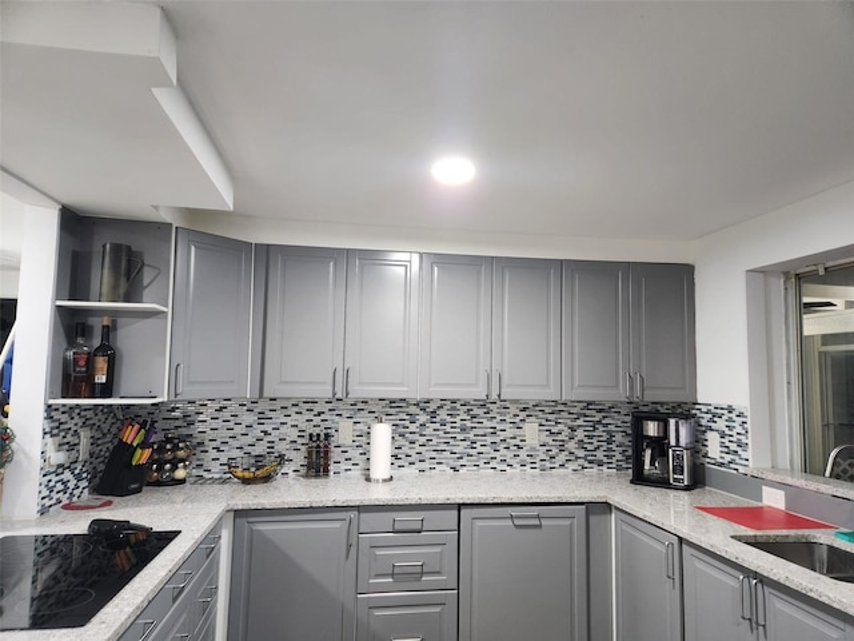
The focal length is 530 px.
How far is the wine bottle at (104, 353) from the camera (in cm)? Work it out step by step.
Edge pixels: (105, 318), (101, 398)
Real span ≈ 34.9 cm
Apparent span = sqrt((105 - 101)^2 + (398 - 318)^2) = 80 px
Distance = focal length * real span / apparent span = 530 * 34.9 / 80 = 231.2 cm
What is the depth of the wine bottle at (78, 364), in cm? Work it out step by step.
Edge pixels: (79, 321), (75, 398)
Real span ≈ 32.5 cm
Apparent span = sqrt((79 - 75)^2 + (398 - 321)^2) = 77 px
Distance = focal length * real span / apparent span = 530 * 32.5 / 77 = 223.7 cm
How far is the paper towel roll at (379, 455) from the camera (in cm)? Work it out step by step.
Edge pixels: (381, 420), (380, 482)
Real span ≈ 33.8 cm
Apparent span = sqrt((381 - 380)^2 + (482 - 420)^2) = 62 px
Distance = focal length * real span / apparent span = 530 * 33.8 / 62 = 288.9 cm
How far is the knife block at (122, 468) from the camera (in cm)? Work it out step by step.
Edge pixels: (119, 440), (119, 496)
Real span ≈ 26.1 cm
Apparent span = 496 - 440 = 56 px
Distance = focal length * real span / apparent span = 530 * 26.1 / 56 = 247.0 cm
